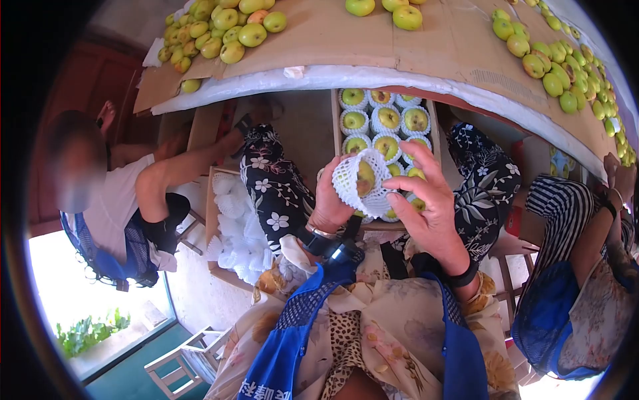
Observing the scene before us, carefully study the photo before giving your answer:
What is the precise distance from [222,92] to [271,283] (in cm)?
43.6

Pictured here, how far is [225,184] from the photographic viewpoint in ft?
1.969

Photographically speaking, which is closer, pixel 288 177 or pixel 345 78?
pixel 345 78

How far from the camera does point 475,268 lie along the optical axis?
0.244 metres

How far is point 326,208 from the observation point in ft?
1.054

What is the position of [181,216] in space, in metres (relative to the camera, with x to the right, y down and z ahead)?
(-0.617, 0.038, 0.624)

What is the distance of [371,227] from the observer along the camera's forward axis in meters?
0.524

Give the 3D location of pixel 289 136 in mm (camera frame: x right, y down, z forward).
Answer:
(-211, -298, 813)

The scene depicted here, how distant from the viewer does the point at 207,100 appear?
1.269 ft

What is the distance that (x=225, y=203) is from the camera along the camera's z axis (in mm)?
575

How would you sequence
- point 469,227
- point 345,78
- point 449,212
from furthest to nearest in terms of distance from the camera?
point 469,227, point 345,78, point 449,212

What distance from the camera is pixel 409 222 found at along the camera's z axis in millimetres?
223

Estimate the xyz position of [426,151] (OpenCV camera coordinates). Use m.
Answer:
(0.107, -0.067, 0.226)

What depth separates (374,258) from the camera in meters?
0.361

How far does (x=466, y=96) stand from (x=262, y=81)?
409 mm

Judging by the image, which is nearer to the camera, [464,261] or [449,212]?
[449,212]

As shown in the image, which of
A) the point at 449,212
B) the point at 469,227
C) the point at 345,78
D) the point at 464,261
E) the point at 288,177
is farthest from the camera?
the point at 288,177

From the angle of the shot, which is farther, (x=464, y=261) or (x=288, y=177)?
(x=288, y=177)

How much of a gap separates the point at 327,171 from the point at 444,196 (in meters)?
0.178

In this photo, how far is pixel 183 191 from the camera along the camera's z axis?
2.802ft

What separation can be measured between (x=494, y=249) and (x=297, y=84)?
91.3 centimetres

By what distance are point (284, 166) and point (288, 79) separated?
0.221 metres

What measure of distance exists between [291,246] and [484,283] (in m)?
0.327
